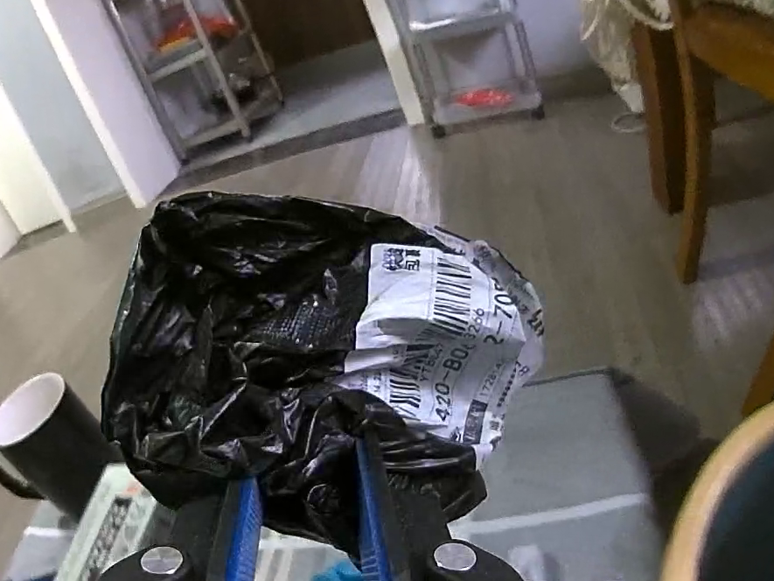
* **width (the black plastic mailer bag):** 0.096 m.
